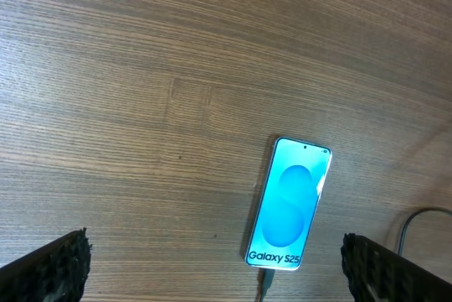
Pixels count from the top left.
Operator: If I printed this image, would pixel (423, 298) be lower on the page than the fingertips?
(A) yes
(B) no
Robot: A
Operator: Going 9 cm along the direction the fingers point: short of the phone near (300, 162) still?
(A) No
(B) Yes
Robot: B
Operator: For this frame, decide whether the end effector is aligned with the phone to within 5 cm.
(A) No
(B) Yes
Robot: A
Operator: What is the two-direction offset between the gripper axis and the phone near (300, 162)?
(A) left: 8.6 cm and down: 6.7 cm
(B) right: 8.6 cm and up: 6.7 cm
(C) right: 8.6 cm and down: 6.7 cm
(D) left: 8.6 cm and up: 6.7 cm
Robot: C
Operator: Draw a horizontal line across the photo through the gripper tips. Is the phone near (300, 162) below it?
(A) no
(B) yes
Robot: A
